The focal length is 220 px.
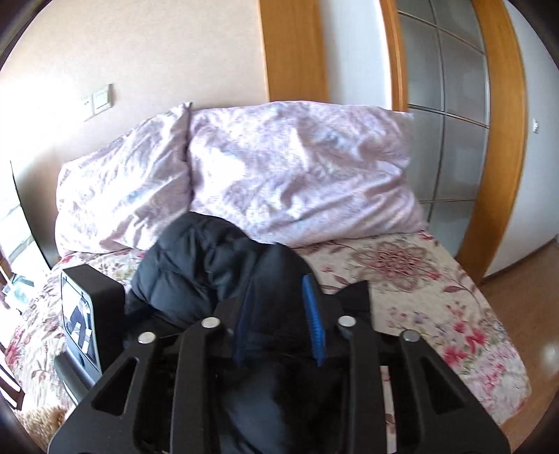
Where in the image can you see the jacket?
[209,265]

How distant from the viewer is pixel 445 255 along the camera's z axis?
14.83 inches

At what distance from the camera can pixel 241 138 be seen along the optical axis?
426mm

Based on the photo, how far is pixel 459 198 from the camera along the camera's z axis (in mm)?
959

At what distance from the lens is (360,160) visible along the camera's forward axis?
425 millimetres

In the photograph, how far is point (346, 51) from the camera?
40.5cm

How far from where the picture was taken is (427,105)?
0.698 metres

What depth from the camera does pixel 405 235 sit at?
45.2 cm

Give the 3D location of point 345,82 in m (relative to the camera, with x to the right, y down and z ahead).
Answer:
(0.176, -0.382, 0.453)

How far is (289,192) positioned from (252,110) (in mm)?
207

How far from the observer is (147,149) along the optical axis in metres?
0.432

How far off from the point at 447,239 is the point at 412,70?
1.073 m

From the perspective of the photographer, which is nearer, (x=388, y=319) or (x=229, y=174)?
(x=388, y=319)

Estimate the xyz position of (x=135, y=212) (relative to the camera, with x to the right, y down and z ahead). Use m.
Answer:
(-0.337, -0.036, 0.429)

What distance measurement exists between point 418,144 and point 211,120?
2.974 ft

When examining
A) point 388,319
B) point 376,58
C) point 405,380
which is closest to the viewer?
point 405,380

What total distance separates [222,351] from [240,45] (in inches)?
24.63
